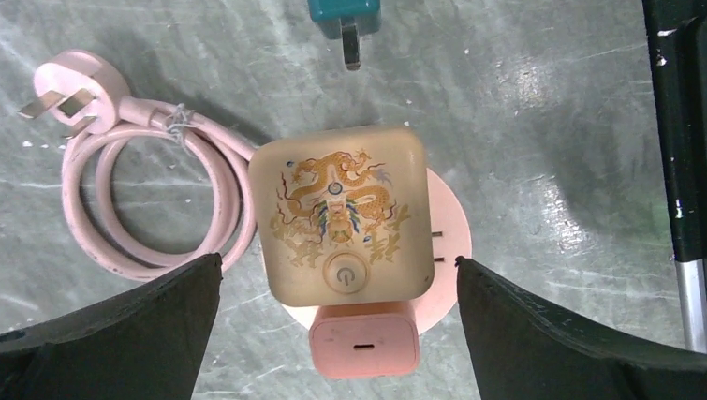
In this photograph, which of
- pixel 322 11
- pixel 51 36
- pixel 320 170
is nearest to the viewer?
pixel 320 170

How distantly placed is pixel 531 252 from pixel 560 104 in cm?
7.7

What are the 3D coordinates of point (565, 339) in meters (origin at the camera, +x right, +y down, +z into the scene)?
(0.038, 0.025, 0.072)

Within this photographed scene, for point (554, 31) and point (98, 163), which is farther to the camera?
point (98, 163)

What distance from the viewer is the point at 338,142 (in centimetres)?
12.0

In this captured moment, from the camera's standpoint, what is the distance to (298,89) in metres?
0.21

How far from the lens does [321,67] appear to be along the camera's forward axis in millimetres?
203

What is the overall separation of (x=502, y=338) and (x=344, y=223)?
5.5 centimetres

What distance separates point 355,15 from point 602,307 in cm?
19.9

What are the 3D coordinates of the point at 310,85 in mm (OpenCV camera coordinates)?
(-22, -58, 206)

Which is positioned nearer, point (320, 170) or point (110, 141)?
point (320, 170)

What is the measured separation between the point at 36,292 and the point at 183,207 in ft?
0.38

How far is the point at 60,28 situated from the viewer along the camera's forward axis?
21.0cm

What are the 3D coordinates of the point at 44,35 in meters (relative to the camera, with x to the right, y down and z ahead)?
(-0.161, -0.086, 0.211)

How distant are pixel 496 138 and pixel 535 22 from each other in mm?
56

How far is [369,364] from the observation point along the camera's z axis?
5.44 inches

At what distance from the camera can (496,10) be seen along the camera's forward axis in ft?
0.63

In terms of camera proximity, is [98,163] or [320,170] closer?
[320,170]

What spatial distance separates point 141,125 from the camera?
200 millimetres

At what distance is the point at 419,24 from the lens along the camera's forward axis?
195 mm

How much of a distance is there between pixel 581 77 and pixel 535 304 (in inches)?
5.80

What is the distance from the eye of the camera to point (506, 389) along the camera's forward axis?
9.9 centimetres

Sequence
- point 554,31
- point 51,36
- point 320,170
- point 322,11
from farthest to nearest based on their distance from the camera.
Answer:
1. point 51,36
2. point 554,31
3. point 322,11
4. point 320,170
